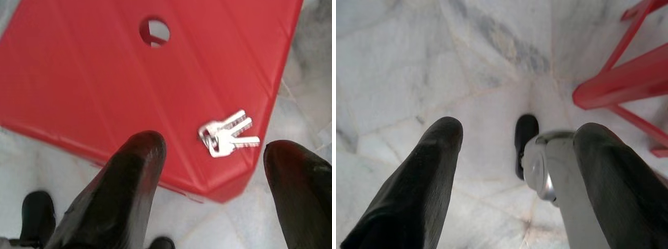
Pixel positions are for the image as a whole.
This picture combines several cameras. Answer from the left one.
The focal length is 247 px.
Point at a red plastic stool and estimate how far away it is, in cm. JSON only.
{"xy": [92, 79], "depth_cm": 23.1}
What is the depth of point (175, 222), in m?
0.613
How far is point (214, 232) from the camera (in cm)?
61.4
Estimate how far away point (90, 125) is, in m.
0.224
